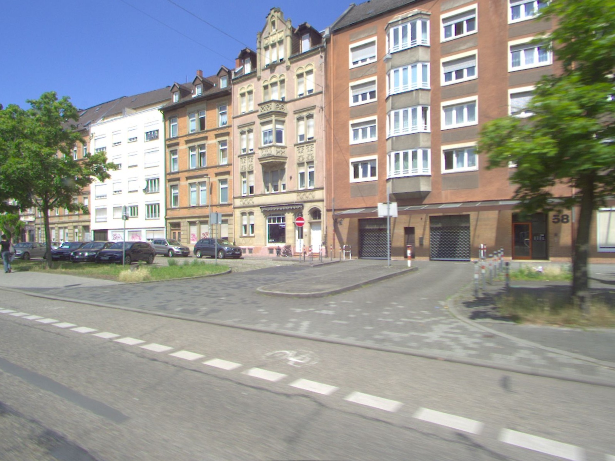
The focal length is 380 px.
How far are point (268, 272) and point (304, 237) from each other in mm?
11139

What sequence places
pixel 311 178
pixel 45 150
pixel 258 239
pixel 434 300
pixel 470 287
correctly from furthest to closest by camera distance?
pixel 258 239 > pixel 311 178 > pixel 45 150 > pixel 470 287 > pixel 434 300

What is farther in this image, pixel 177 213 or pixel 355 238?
pixel 177 213

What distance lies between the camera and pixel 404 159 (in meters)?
25.4

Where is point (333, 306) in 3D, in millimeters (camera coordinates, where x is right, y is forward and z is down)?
(638, 9215, 1798)

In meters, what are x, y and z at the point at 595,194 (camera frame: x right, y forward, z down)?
(5.05, 6.68, -0.61)

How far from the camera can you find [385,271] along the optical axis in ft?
54.4

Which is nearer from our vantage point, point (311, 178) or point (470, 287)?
point (470, 287)

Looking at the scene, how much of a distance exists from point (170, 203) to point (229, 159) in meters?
9.02

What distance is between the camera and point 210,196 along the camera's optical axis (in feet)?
118

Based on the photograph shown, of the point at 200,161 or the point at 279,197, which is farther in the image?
the point at 200,161

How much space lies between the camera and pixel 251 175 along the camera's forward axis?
33.9 m

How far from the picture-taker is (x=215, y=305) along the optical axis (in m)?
9.49

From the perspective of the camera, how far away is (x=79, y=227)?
157 ft

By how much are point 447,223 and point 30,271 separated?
23.3 meters

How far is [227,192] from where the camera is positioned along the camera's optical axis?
35.6 metres

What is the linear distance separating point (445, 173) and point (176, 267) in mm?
16980

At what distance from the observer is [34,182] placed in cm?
1806

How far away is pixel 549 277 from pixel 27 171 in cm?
2153

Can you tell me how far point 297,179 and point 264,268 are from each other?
446 inches

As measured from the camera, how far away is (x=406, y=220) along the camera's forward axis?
2553 centimetres

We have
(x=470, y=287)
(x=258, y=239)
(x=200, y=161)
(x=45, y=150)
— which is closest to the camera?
(x=470, y=287)

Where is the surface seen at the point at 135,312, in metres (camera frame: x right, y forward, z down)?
(-4.04, 8.78, 1.87)
